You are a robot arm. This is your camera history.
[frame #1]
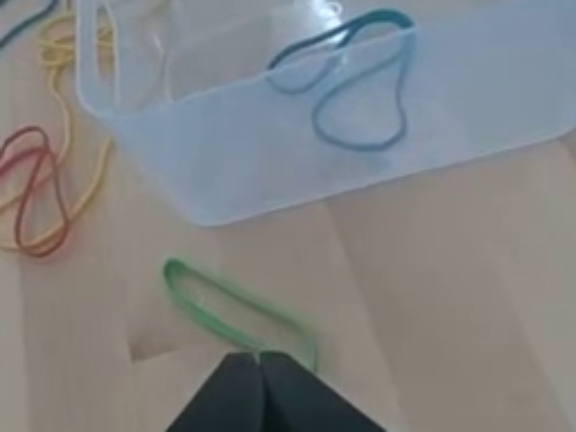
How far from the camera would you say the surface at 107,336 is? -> roughly 29.6 cm
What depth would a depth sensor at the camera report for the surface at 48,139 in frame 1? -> roughly 37.1 cm
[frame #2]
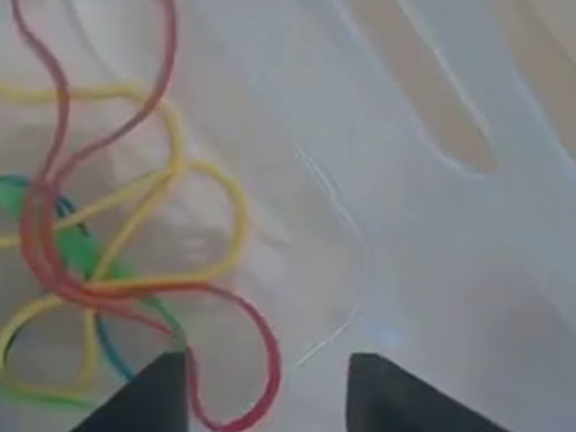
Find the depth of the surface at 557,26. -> roughly 21.4 cm
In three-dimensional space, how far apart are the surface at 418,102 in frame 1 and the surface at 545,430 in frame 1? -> roughly 11.8 cm
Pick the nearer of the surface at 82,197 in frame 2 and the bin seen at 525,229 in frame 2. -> the surface at 82,197 in frame 2
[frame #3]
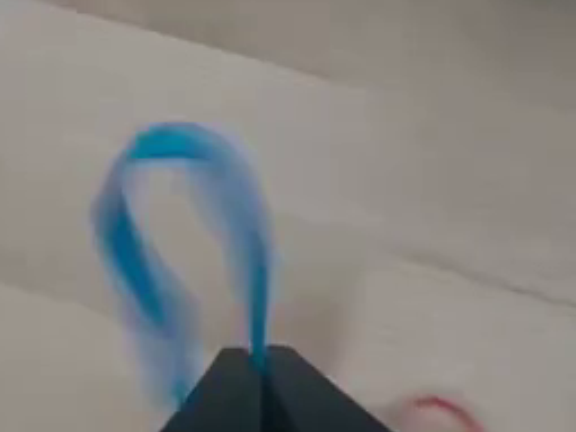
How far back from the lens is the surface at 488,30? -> roughly 24.8 cm
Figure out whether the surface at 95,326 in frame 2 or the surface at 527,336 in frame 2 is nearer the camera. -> the surface at 95,326 in frame 2
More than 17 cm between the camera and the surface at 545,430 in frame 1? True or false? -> true
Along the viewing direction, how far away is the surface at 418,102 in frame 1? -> roughly 27.4 cm
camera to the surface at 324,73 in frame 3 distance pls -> roughly 24.2 cm
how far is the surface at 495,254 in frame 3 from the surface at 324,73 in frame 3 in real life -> roughly 7.7 cm
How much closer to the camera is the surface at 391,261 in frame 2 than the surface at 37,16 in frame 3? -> 3.9 cm
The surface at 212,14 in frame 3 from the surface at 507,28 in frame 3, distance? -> roughly 9.3 cm
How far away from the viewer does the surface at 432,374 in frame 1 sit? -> roughly 26.0 cm
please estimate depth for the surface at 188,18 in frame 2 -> roughly 18.0 cm
